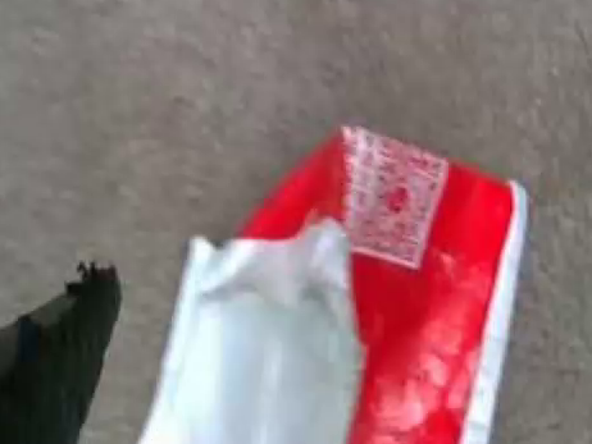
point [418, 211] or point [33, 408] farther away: point [418, 211]
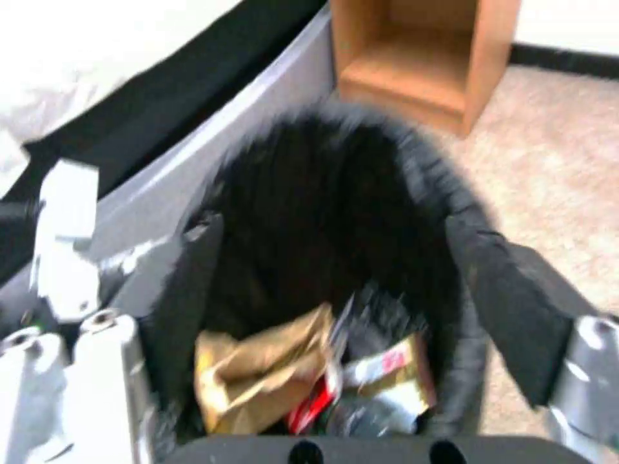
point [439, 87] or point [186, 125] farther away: point [439, 87]
